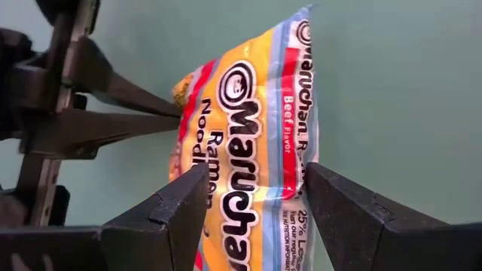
Lining the jaws up with the crinkly yellow-and-red plastic Maruchan packet seen at column 248, row 128 requires a translation of 0.7cm to the left and 2.2cm up.
